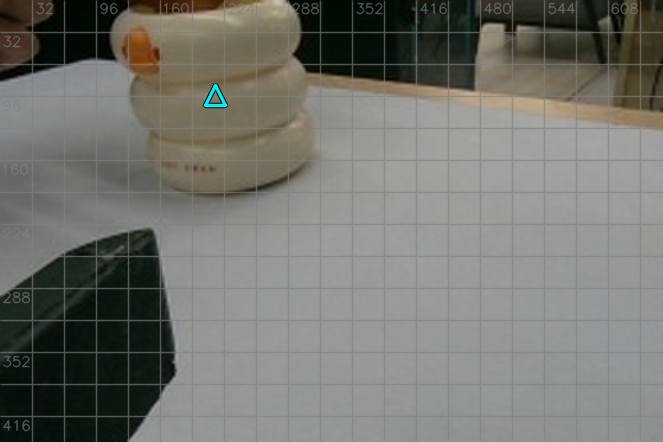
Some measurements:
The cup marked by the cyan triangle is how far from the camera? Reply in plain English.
Relative to the camera, the cup marked by the cyan triangle sits at a depth of 30.1 centimetres.
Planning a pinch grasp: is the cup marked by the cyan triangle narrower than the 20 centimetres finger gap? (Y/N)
Y
